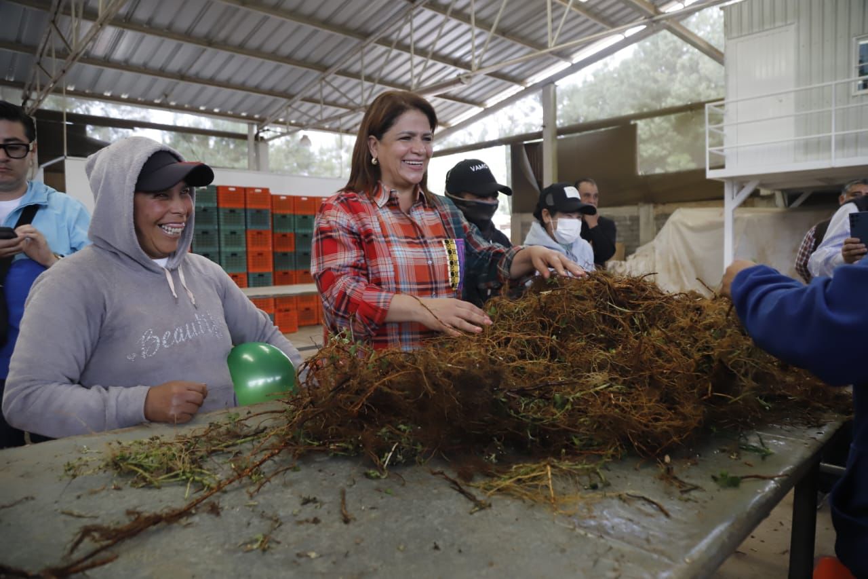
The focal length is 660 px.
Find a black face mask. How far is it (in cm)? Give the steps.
Location: (476, 209)
Endpoints: (446, 195), (494, 213)
Size in pixels = √((494 - 446)² + (213 - 195)²) = 51 px
Physical size ≈ 22.2 cm
Depth = focal length × physical size / size in pixels = 660 × 22.2 / 51 = 287.3 cm
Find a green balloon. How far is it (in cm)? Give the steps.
Location: (260, 372)
Endpoints: (226, 362), (294, 383)
Size in pixels = √((294 - 226)² + (383 - 362)²) = 71 px
Physical size ≈ 19.3 cm
Depth = focal length × physical size / size in pixels = 660 × 19.3 / 71 = 179.4 cm
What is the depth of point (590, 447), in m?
1.297
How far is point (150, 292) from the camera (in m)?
1.752
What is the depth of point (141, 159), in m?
1.712
